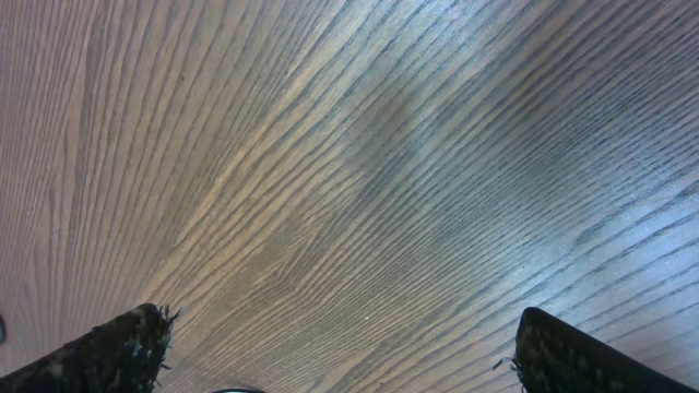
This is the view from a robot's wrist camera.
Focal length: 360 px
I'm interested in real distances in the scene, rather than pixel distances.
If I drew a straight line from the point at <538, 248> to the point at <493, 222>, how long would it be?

roughly 0.03 meters

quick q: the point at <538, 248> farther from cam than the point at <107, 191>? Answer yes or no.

No

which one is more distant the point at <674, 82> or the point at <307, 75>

I think the point at <307, 75>.

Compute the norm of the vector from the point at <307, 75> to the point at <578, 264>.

roughly 0.18 meters

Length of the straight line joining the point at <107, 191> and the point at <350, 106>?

0.23 meters or so.

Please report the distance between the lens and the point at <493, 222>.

Around 0.19 meters.

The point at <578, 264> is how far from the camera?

Its depth is about 0.19 meters.

